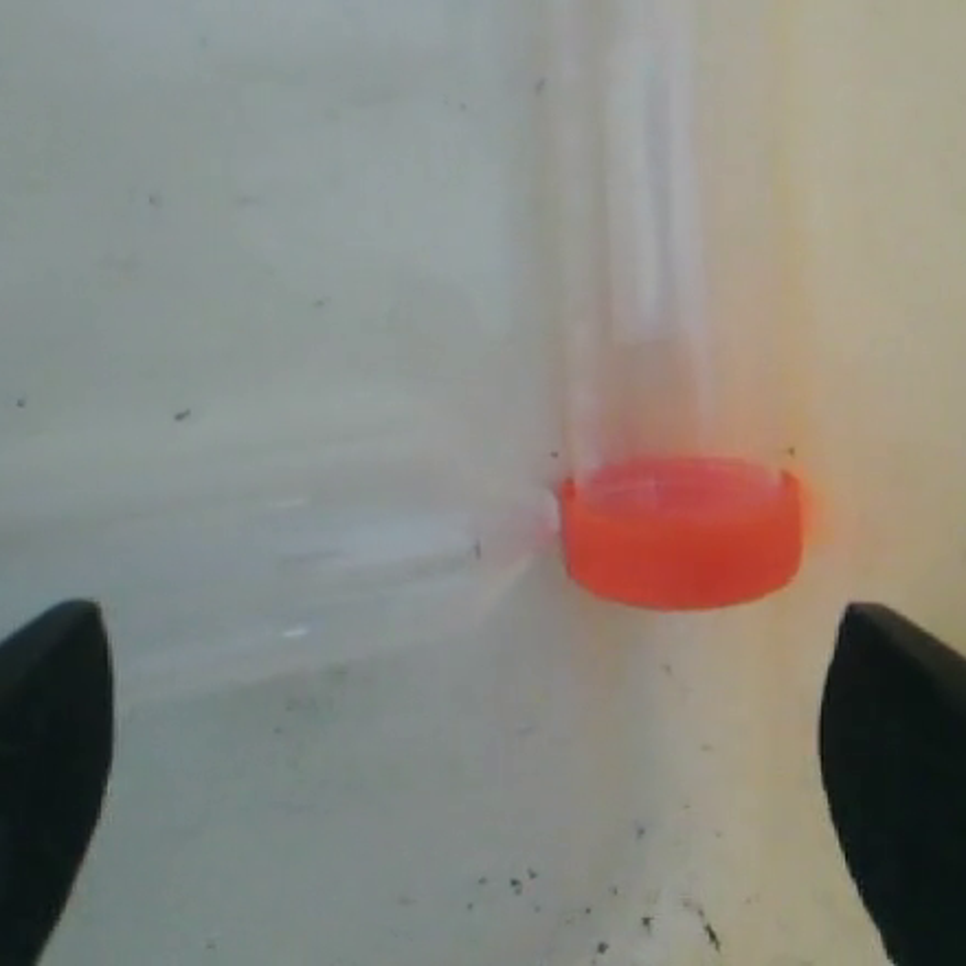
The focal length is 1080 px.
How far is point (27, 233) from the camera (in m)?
0.13
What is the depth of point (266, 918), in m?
0.16
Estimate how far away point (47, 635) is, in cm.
10.5
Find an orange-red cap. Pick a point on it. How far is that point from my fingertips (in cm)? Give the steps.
Where the fingertips would meet: at (473, 685), depth ≈ 12.0 cm
Orange-red cap: at (661, 532), depth ≈ 15.4 cm
Forward = object depth - fingertip depth = 15.4 - 12.0 = 3.4 cm
Right of the fingertips ≈ 2.7 cm
Down from the fingertips ≈ -1.3 cm
Total distance = sqrt(forward^2 + right^2 + down^2) = sqrt(3.4^2 + 2.7^2 + (-1.3)^2) = 4.5 cm
